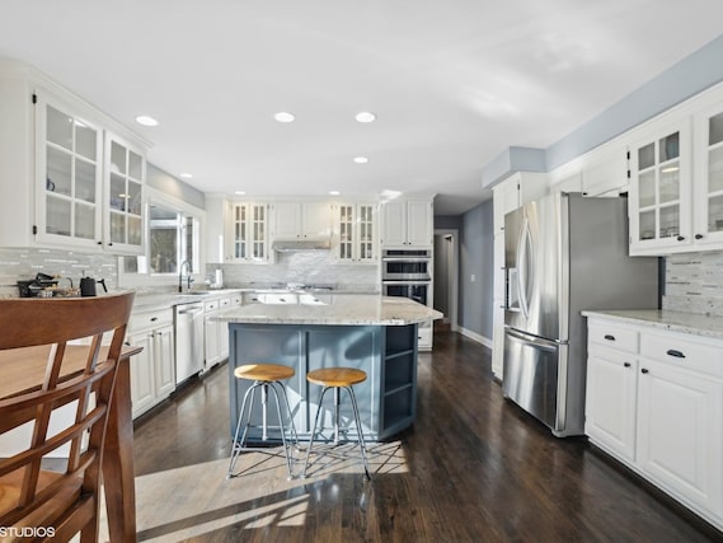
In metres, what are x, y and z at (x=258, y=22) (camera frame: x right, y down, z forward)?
(-0.53, -1.27, 1.83)

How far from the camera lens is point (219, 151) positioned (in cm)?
371

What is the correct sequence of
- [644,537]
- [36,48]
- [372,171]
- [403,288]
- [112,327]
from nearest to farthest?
[112,327] → [644,537] → [36,48] → [372,171] → [403,288]

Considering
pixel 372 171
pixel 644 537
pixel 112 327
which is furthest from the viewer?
pixel 372 171

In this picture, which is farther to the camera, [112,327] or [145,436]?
[145,436]

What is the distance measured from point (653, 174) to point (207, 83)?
9.99 ft

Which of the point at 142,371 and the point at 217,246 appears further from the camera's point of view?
the point at 217,246

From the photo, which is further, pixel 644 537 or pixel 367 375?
pixel 367 375

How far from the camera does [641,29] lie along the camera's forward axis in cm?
191

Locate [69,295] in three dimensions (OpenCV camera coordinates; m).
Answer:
(-2.09, 0.17, 2.54)

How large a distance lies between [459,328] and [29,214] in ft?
21.8

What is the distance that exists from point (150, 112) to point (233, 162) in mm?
1258

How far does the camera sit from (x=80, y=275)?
3007 mm

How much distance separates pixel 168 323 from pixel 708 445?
380 cm

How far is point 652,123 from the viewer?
2.42 metres

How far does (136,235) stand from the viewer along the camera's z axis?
3341 millimetres

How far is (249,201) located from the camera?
227 inches

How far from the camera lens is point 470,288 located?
677cm

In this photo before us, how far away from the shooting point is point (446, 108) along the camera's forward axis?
108 inches

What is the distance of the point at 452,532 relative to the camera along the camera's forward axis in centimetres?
167

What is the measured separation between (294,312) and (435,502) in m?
1.43

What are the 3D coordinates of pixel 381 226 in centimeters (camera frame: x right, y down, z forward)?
(31, -70, 563)

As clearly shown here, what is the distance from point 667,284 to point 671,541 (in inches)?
65.3
